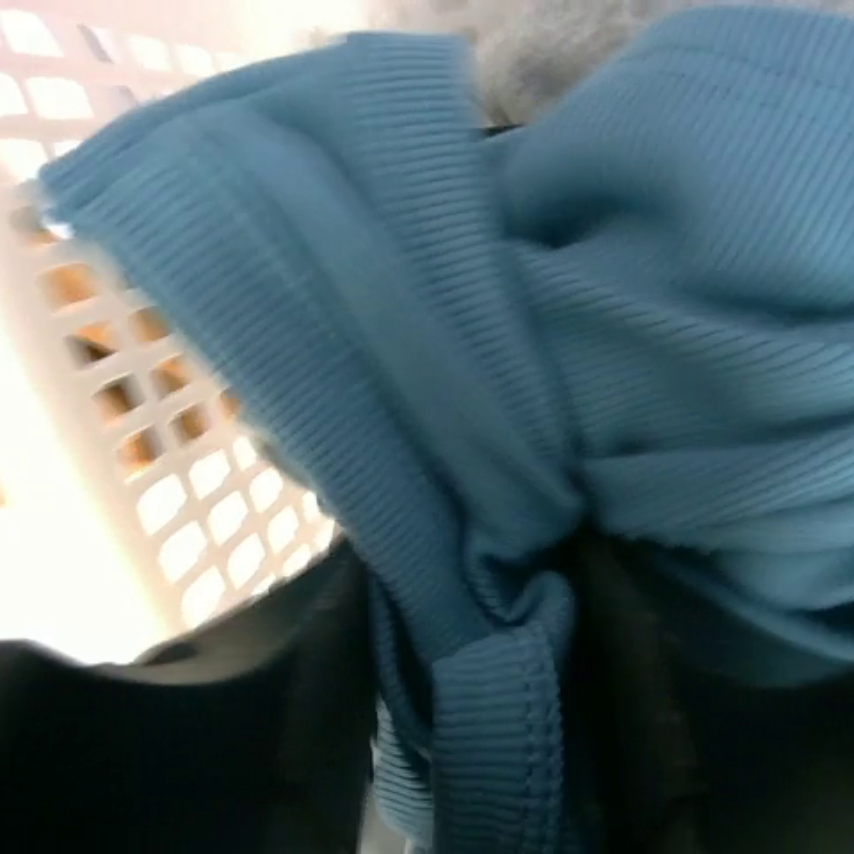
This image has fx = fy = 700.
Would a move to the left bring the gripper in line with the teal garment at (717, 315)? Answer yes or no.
No
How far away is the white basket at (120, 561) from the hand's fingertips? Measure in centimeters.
7.0 cm
